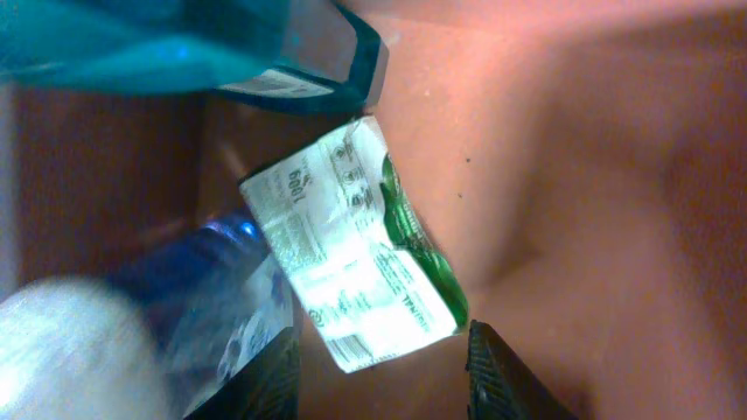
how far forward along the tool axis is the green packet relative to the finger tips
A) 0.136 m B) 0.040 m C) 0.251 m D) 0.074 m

B) 0.040 m

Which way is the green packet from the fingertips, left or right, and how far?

Left 0.002 m.

